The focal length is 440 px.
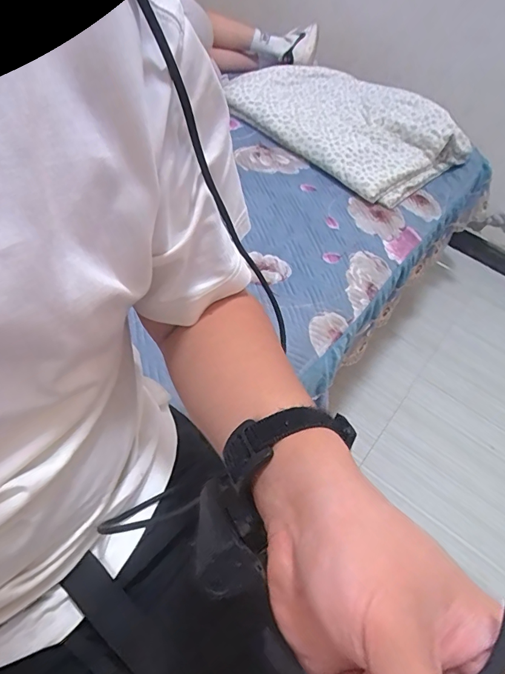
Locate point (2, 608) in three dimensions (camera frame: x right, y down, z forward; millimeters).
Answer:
(-165, 179, 288)

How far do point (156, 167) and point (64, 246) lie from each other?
0.216 ft

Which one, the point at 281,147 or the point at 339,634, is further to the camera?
the point at 281,147

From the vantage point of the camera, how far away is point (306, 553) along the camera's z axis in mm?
183

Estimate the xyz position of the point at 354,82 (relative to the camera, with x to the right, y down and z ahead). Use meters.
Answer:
(0.300, -0.747, 1.284)

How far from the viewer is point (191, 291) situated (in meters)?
0.321

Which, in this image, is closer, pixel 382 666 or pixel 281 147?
pixel 382 666

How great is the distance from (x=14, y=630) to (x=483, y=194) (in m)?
1.419

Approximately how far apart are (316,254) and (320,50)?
40.48 inches

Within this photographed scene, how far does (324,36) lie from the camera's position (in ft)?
4.688

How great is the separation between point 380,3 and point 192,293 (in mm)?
1435

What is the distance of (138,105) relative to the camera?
22.1 centimetres

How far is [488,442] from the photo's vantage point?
47.62 inches

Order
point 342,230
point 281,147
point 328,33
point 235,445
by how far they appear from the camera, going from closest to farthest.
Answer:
point 235,445 < point 342,230 < point 281,147 < point 328,33

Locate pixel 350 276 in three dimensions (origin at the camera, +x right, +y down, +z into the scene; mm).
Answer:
(186, -115, 833)

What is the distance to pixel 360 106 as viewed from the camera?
114.7 centimetres

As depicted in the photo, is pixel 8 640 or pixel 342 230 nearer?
pixel 8 640

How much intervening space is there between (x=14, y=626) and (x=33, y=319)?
23.8 cm

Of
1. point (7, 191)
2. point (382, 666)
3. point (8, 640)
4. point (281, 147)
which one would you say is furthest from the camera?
point (281, 147)

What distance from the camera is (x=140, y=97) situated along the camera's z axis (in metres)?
0.221

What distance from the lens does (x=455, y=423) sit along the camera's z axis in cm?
123.6

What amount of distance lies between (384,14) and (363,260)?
948mm

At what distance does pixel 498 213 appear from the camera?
150.0 cm
